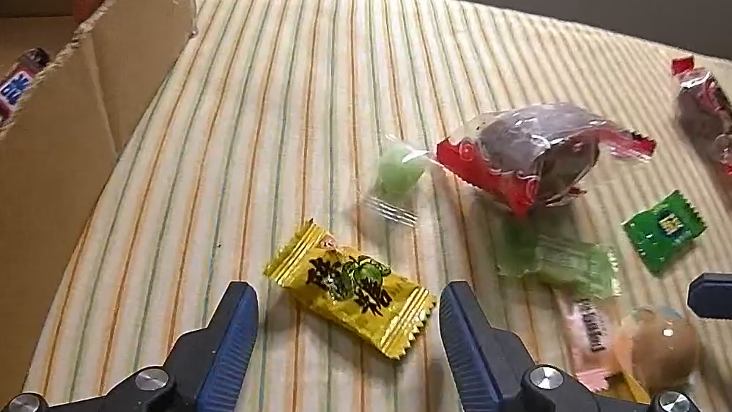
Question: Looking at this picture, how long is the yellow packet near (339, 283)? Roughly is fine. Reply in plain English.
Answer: Estimated 5 centimetres.

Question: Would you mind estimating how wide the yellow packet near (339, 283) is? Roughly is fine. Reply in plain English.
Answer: 2 centimetres or so.

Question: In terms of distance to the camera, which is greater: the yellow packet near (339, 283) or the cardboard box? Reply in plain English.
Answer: The yellow packet is further away.

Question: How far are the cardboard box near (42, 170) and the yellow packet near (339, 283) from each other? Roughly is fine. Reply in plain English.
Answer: Somewhere around 9 centimetres.

